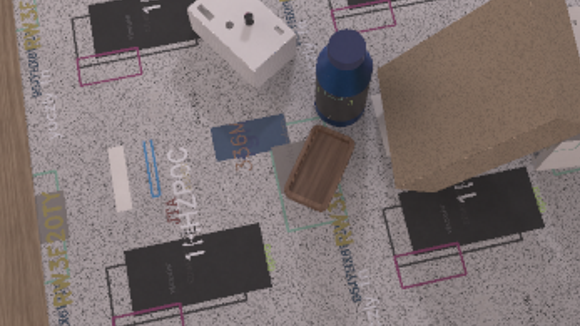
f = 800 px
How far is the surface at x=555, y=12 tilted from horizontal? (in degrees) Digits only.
36
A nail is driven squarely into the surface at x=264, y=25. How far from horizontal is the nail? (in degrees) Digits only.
90
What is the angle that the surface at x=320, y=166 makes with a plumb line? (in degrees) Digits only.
90
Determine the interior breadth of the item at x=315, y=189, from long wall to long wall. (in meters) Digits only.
0.03
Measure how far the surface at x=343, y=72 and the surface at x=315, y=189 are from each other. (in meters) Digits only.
0.12
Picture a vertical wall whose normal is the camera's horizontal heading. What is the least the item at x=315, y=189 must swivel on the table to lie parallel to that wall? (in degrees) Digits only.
66
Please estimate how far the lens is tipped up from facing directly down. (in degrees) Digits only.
18
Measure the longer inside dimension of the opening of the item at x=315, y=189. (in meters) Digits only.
0.06
